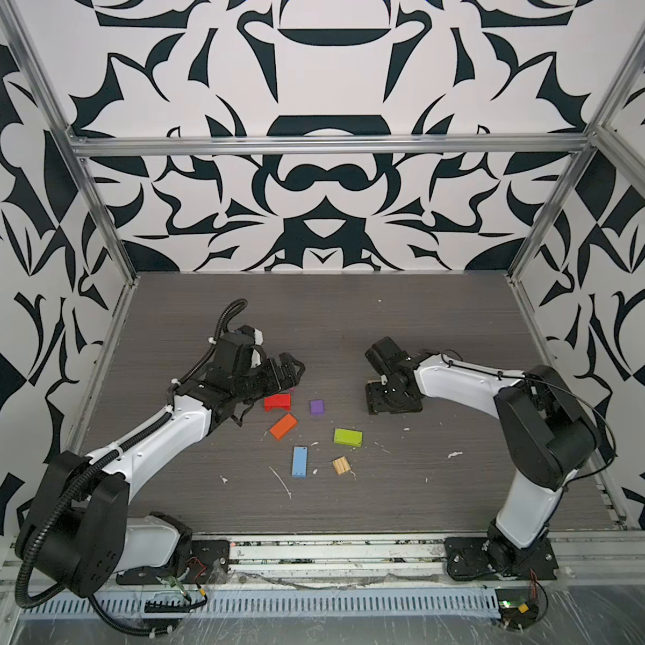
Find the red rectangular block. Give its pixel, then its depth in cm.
(282, 400), 93.7 cm
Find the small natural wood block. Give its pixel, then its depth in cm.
(341, 464), 86.0 cm
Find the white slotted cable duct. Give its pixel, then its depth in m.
(446, 600), 0.719 m
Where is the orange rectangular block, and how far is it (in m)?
(287, 422), 0.927 m
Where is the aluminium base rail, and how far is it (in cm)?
(290, 564), 76.2 cm
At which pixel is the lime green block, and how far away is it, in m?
(343, 436), 0.901 m
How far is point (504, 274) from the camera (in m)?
1.261
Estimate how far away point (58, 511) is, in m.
0.389
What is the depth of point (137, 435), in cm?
49.5
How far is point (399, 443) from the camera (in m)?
0.908
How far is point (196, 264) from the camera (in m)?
1.264
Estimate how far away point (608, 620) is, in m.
0.697
